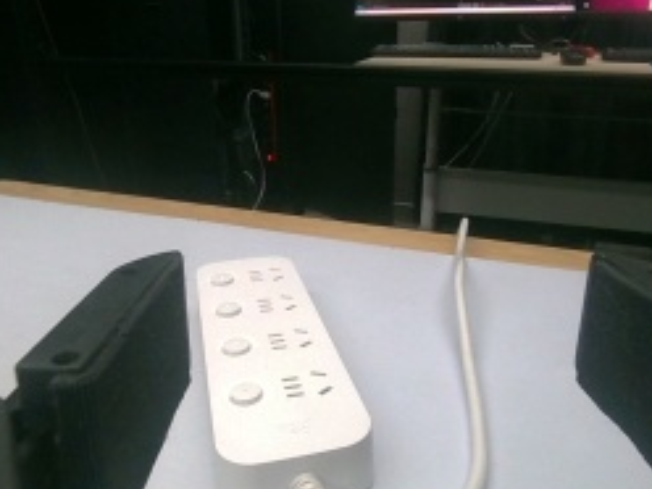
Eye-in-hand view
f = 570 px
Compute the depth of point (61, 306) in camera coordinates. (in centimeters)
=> Roughly 40.9 cm.
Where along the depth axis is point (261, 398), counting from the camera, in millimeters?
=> Roughly 261 mm.
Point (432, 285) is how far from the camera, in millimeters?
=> Roughly 440 mm.
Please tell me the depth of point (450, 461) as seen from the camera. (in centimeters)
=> Roughly 26.6 cm.
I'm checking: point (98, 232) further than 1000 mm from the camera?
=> No.
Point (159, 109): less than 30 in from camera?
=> No.
